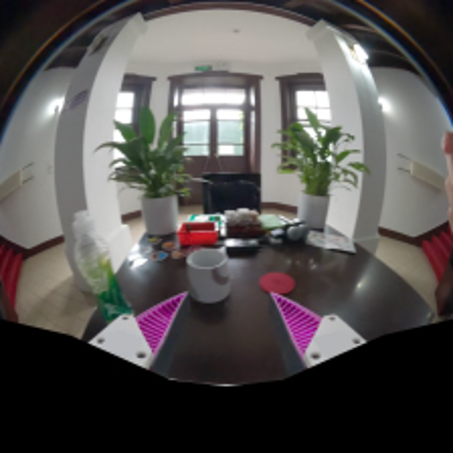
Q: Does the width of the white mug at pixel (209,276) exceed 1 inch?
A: yes
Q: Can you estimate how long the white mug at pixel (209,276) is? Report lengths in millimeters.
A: 119 millimeters
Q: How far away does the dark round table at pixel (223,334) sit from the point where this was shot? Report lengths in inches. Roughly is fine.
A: 11 inches
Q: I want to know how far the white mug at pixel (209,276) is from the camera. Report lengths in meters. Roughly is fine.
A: 0.33 meters
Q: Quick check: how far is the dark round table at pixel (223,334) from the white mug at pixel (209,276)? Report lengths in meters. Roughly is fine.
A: 0.12 meters
